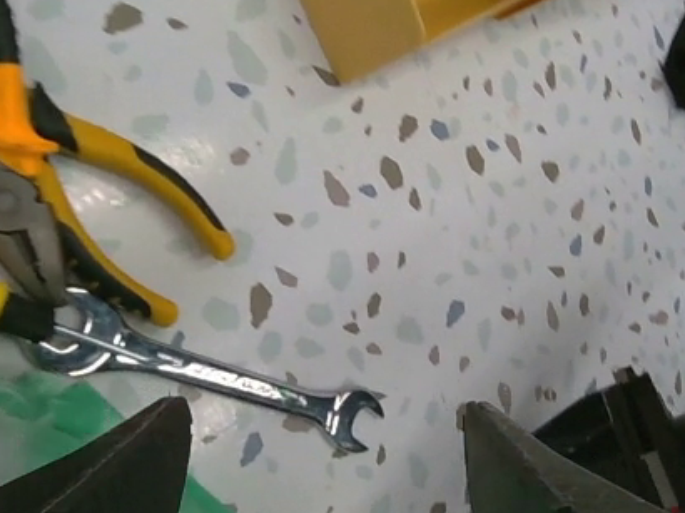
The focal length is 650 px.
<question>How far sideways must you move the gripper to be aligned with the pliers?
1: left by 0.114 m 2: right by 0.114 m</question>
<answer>1</answer>
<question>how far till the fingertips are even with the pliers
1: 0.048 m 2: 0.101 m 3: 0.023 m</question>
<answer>2</answer>
